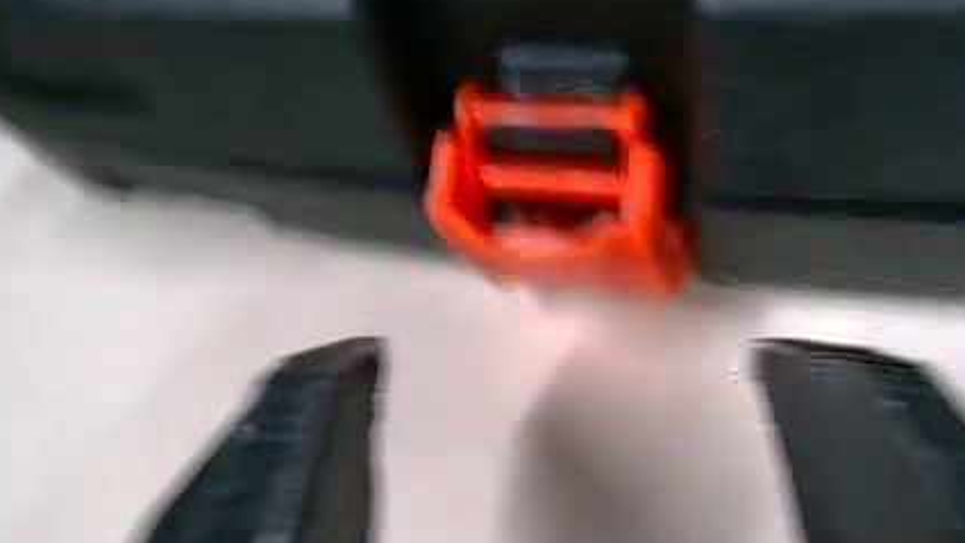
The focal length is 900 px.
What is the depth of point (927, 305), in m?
0.131
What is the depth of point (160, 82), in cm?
12.6
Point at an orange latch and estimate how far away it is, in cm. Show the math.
Pixel: (543, 221)
Endpoints: (428, 188), (671, 195)
Apparent size = √((671 - 428)² + (195 - 188)²) = 243 px
Actual size ≈ 3.1 cm
Distance = focal length · actual size / apparent size = 900 · 3.1 / 243 = 11.5 cm
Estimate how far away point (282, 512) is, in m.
0.067
